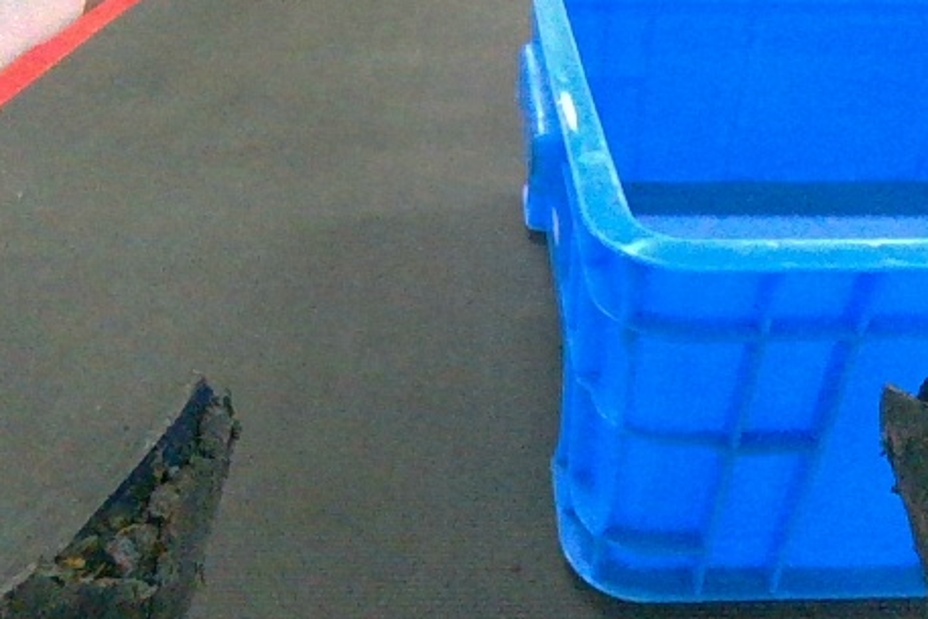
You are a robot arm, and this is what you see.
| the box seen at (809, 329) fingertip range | 0.174 m. |
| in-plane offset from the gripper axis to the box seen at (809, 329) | Right by 0.086 m, down by 0.085 m. |
